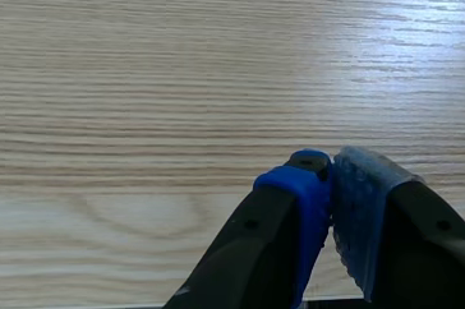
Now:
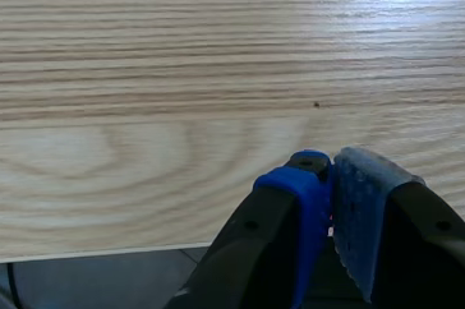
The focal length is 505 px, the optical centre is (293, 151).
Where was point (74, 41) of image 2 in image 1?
[167, 122]
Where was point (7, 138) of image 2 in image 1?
[107, 201]
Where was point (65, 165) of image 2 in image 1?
[154, 226]
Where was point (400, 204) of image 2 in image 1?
on the gripper
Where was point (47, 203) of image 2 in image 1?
[138, 259]
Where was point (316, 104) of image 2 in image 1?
hidden
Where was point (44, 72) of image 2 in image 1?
[140, 146]
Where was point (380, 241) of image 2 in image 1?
on the gripper
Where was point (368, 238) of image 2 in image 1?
on the gripper
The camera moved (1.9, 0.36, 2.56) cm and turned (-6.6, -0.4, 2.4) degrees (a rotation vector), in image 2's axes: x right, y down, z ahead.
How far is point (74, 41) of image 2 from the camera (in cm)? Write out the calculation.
In image 1: (167, 122)
Lens distortion: small
With the camera's turn undone = (167, 122) rotated by (6.6, 0.4, -2.4) degrees = (167, 68)
Disparity in x = 167 - 74 = 93 px
Pixels from centre = 167 - 293 = -126 px
Depth = (focal length * move right - pixels from centre * move ahead) / disparity = (505 * 1.9 - (-126) * 2.56) / 93 = (959.5 - (-322.56)) / 93 = 1282.06 / 93 = 13.8 cm
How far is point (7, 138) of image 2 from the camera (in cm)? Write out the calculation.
In image 1: (107, 201)
Lens distortion: small
With the camera's turn undone = (107, 201) rotated by (6.6, 0.4, -2.4) degrees = (113, 150)
Disparity in x = 113 - 7 = 106 px
Pixels from centre = 113 - 293 = -180 px
Depth = (focal length * move right - pixels from centre * move ahead) / disparity = (505 * 1.9 - (-180) * 2.56) / 106 = (959.5 - (-460.8)) / 106 = 1420.3 / 106 = 13.4 cm
